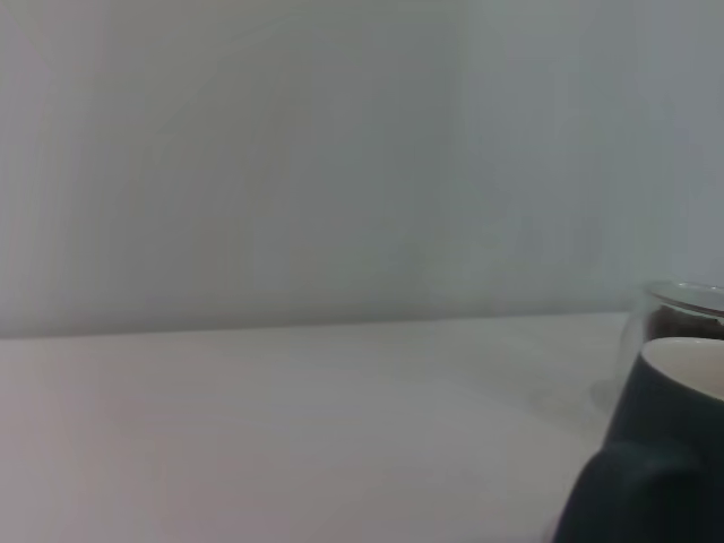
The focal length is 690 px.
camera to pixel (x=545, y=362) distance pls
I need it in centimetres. around 51.1cm
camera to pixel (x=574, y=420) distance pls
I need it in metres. around 0.417m
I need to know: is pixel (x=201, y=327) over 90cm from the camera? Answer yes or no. no
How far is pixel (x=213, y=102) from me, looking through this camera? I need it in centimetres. around 45.0cm
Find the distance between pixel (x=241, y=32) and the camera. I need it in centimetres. around 43.9cm
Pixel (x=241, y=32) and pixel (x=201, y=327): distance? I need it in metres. around 0.214m
